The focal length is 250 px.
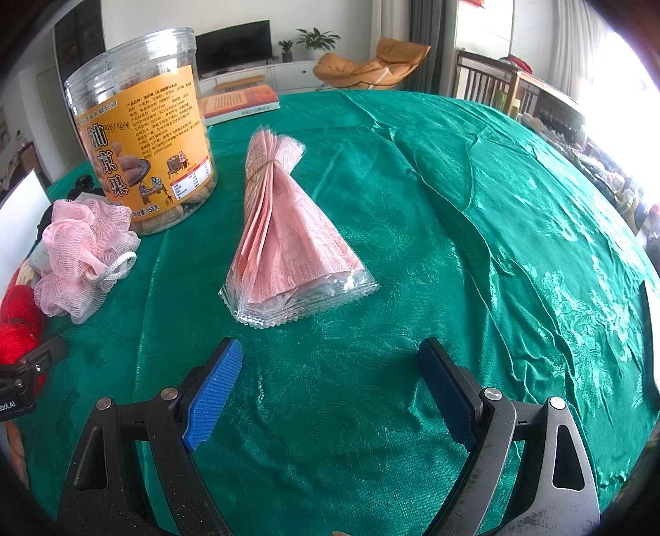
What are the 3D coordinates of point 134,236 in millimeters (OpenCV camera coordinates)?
(-142, -27, 148)

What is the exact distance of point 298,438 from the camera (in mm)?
94

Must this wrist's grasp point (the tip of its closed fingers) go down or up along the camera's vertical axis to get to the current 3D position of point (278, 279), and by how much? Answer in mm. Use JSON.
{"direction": "up", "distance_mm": 33}

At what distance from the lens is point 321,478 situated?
8.2 cm

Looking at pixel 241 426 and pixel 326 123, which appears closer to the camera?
pixel 241 426

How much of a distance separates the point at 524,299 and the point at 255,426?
17.4cm

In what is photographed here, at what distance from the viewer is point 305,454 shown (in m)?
0.089

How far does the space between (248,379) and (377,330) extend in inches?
2.69

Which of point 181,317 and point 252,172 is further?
point 252,172

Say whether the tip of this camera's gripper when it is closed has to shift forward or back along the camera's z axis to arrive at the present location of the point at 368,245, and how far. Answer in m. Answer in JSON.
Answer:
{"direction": "forward", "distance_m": 0.032}

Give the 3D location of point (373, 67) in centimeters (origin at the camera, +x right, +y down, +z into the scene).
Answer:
(32.9, -143.3, 133.7)

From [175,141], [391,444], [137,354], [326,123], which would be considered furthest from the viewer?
[326,123]

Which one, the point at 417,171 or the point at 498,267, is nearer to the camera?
the point at 498,267

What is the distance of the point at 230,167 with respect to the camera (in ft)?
0.772

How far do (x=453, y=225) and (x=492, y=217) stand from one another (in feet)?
0.168

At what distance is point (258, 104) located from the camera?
342 mm

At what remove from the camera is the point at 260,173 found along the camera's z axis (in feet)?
0.561

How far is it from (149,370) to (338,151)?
9.96 inches

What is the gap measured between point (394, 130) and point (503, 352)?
0.292 m

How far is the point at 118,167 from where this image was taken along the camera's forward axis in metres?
0.124

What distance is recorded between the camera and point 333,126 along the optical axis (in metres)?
0.293

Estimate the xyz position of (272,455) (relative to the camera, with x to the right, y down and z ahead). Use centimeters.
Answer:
(-2.3, 8.0, 8.9)

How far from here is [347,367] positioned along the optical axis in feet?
0.375

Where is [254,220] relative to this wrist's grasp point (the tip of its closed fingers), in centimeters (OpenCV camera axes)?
(-4.1, -6.5, 0.5)

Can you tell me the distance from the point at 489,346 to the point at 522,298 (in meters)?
0.050

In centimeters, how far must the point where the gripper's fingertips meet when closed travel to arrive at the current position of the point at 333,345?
0.8

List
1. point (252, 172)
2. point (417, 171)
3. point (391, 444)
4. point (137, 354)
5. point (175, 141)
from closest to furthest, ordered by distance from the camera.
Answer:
point (391, 444)
point (137, 354)
point (175, 141)
point (252, 172)
point (417, 171)
